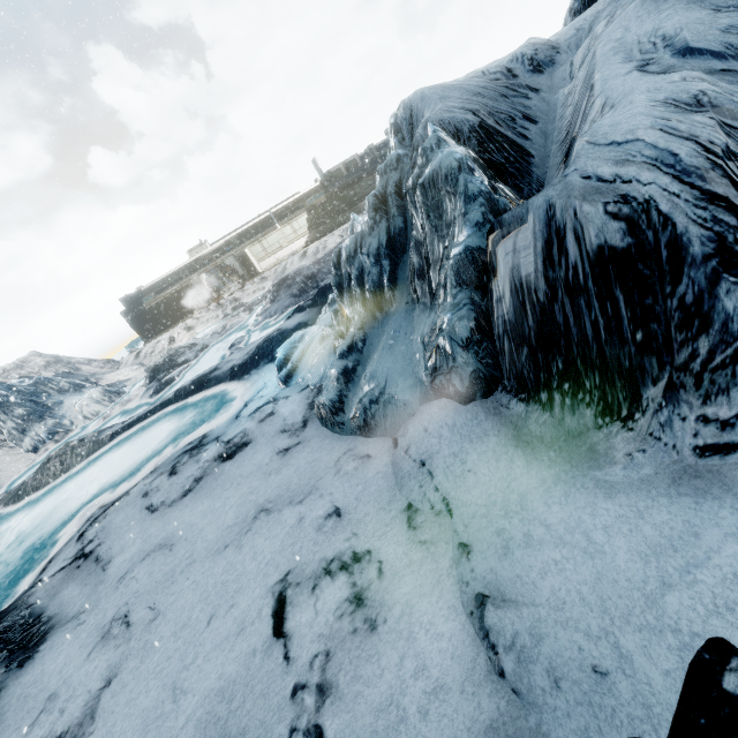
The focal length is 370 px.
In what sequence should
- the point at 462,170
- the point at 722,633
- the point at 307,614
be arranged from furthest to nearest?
the point at 462,170, the point at 307,614, the point at 722,633

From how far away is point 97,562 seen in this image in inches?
355

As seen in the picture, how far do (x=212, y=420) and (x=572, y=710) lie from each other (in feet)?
43.1

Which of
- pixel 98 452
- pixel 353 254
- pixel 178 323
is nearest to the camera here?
pixel 353 254

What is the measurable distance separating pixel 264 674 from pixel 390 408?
14.1ft

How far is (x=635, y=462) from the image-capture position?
3.68 metres

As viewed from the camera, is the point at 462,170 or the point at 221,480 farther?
the point at 221,480

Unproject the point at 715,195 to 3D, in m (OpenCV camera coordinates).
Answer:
(2.86, -1.43, 3.04)

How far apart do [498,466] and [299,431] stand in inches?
213

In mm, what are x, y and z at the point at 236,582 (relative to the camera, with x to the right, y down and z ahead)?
(-2166, 3510, 6055)

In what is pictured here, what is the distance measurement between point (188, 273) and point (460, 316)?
44.9 metres

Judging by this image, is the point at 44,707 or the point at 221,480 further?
the point at 221,480

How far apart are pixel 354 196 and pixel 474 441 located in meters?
37.0

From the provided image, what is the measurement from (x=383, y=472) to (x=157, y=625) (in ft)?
14.8

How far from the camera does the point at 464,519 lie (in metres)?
4.84

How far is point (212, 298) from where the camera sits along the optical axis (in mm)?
37969

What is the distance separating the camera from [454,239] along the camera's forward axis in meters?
5.70

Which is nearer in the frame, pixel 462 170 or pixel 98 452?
pixel 462 170

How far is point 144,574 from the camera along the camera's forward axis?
7.45 m

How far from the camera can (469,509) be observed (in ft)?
16.0

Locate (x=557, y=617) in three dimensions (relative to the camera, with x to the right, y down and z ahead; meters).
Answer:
(1.70, 2.24, 3.33)

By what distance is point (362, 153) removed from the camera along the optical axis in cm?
4850

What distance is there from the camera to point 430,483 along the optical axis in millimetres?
5523
